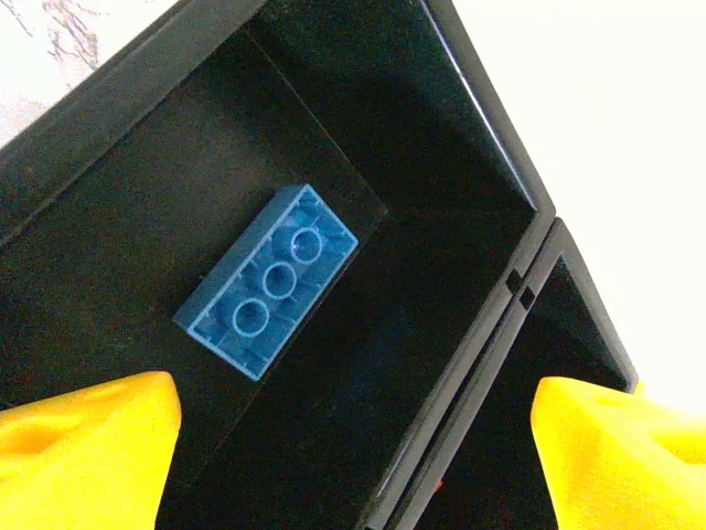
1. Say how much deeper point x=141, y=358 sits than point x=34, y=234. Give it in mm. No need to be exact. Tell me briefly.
22 mm, approximately.
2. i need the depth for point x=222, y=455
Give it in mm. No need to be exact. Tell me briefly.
Depth: 166 mm.
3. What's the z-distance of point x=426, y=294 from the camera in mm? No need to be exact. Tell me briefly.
Maybe 156 mm.
